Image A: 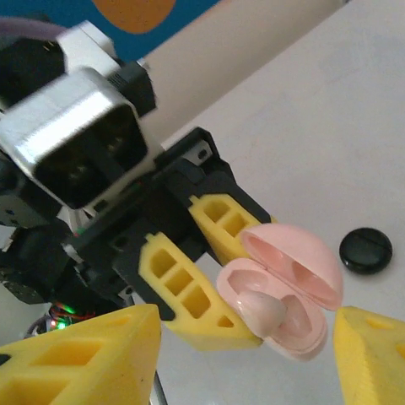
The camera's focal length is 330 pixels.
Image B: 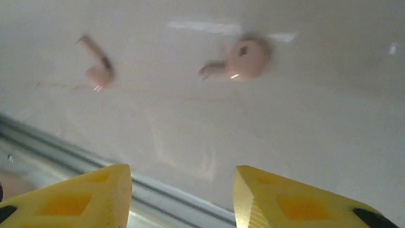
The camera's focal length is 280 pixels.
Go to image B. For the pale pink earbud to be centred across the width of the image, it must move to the right.
